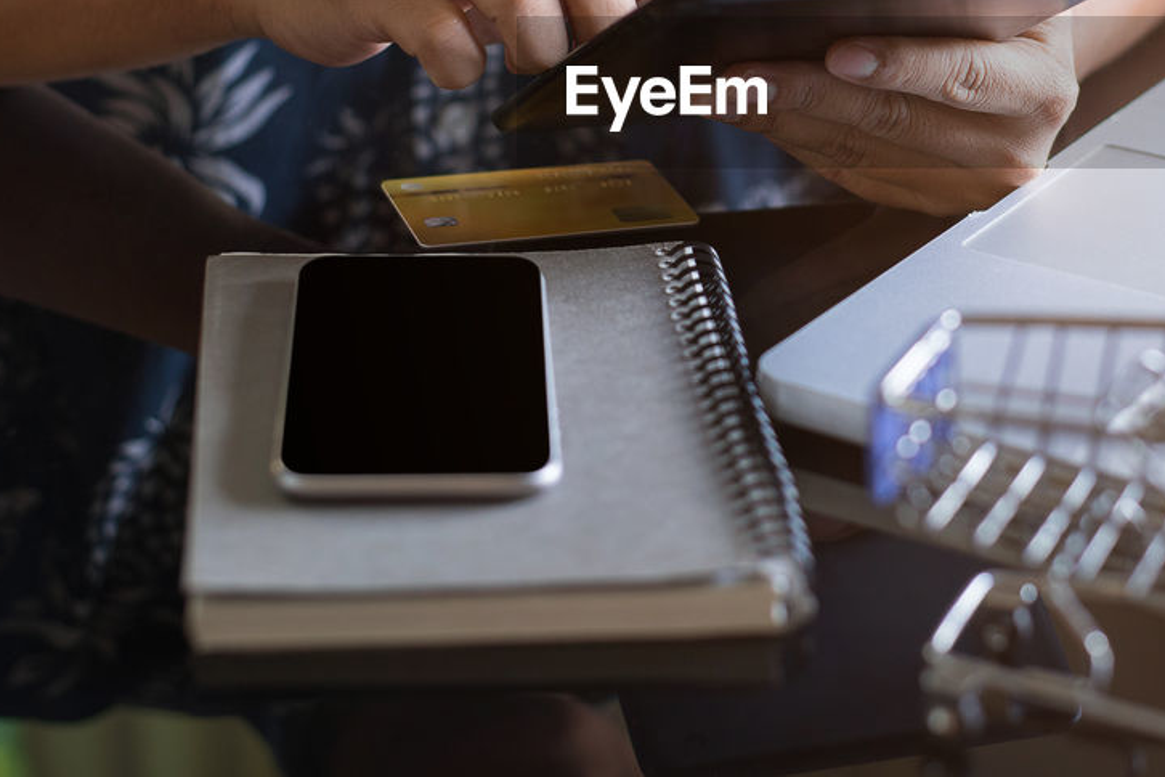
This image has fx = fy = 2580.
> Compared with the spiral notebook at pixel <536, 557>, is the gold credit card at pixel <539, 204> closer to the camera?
No
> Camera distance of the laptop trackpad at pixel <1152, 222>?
75.1 centimetres
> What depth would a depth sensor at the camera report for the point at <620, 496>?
58.5 centimetres
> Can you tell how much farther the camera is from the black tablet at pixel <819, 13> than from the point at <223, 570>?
11.0 centimetres
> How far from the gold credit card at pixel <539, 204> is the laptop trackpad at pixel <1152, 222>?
17.9 centimetres
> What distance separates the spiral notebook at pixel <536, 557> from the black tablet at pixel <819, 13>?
17.0 centimetres
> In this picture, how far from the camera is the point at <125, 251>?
74.5 centimetres
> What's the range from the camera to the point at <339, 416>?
59.9 centimetres
